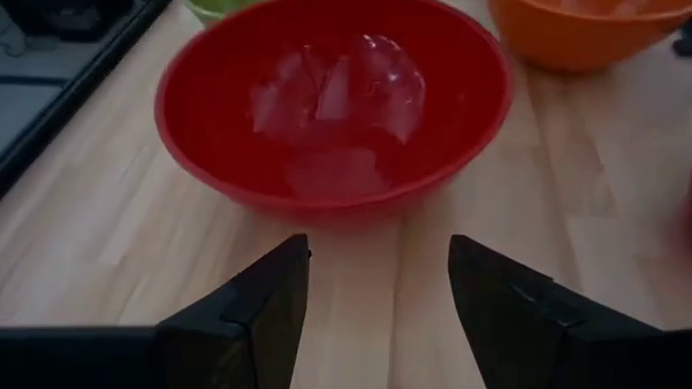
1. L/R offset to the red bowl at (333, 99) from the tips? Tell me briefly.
31 millimetres to the left, approximately.
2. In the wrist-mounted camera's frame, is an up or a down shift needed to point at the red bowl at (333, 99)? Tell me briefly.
Camera frame says up.
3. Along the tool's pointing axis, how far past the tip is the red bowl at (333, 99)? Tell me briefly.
288 millimetres forward.
